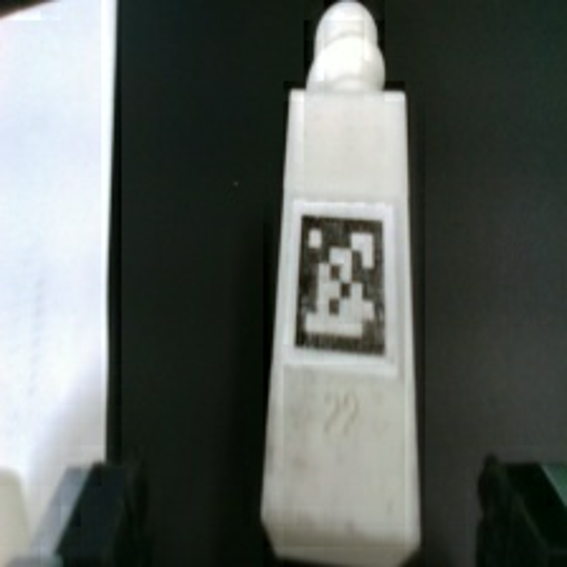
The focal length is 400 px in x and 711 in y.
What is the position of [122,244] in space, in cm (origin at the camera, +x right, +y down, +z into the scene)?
(-5.5, -0.7, 13.4)

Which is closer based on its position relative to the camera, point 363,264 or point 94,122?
point 363,264

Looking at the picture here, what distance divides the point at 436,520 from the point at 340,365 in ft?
0.141

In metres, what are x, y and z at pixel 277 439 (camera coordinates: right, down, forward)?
(-0.002, 0.018, 0.080)

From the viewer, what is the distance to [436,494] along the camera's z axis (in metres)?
0.106

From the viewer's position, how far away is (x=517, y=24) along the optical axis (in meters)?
0.150

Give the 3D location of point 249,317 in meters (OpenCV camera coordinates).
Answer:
(-0.012, 0.007, 0.124)

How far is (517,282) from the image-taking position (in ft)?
0.398

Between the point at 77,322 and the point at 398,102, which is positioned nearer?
the point at 398,102

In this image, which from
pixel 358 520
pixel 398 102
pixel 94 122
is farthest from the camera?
pixel 94 122

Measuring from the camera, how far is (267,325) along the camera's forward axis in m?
0.123

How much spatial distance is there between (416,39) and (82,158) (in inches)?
4.94

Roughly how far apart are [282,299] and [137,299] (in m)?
0.060

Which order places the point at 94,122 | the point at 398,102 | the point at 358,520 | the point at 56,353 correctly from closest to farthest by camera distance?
the point at 358,520
the point at 398,102
the point at 56,353
the point at 94,122

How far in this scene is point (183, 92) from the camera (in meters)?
0.151

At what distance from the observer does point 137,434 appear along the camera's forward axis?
11.5 cm

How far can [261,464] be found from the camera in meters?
0.111

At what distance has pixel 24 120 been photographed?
15.2 centimetres

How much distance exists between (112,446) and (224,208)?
5.3 centimetres

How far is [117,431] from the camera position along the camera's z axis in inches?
4.56

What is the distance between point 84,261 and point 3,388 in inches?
1.23

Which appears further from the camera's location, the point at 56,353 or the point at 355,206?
the point at 56,353

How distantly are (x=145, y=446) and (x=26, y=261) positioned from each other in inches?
2.31
